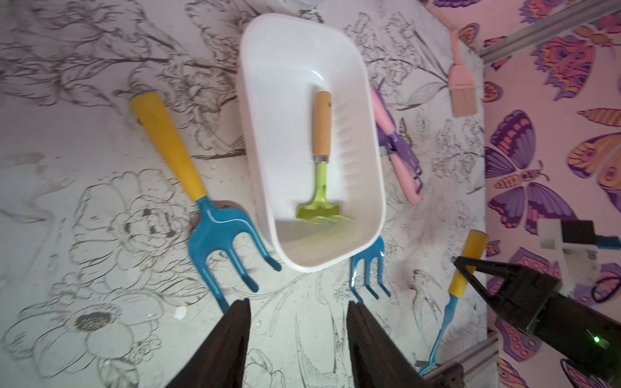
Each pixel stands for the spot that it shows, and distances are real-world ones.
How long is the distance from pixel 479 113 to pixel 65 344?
32.58 inches

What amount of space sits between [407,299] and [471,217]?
0.286 m

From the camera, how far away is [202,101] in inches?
9.34

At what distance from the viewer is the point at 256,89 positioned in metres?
0.264

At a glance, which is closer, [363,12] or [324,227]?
[324,227]

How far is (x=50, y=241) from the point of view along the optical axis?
0.577 ft

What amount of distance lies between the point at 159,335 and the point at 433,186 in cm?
49.7

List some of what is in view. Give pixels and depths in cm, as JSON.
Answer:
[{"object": "white storage box", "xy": [285, 101], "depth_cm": 28.3}, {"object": "green rake", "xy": [321, 188], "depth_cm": 29.7}]

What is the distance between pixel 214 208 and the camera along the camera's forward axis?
0.751 feet

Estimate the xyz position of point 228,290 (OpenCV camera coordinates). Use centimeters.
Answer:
(-8.0, 10.4, 24.3)

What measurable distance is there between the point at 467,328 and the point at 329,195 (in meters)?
0.494

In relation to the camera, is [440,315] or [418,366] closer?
[418,366]

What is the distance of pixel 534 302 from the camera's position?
0.813 ft

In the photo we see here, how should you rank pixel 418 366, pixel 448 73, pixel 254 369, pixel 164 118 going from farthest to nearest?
pixel 448 73
pixel 418 366
pixel 254 369
pixel 164 118

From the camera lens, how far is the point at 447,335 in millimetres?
457

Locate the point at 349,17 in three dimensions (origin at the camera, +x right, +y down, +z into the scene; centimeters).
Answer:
(8.1, -26.2, 35.1)

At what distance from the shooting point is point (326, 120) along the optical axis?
0.288 metres

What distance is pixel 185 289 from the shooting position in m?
0.222
